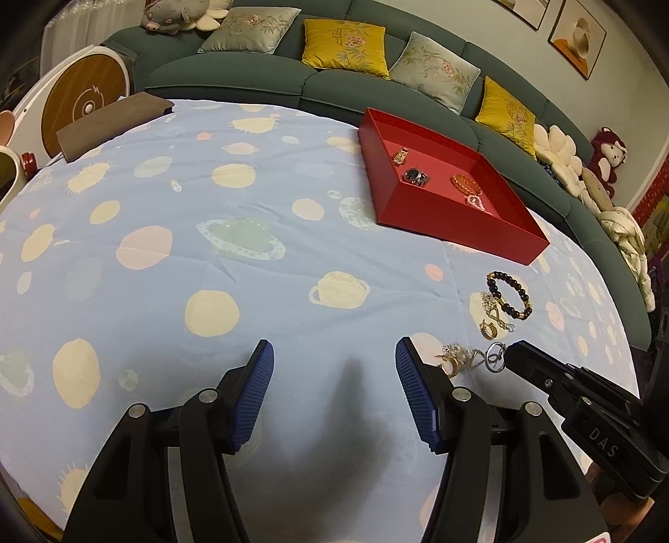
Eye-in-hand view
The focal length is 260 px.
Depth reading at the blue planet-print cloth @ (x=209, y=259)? Approx. 16.7 cm.
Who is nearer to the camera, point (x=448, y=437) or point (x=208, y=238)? Point (x=448, y=437).
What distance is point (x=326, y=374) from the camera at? Approx. 14.4 cm.
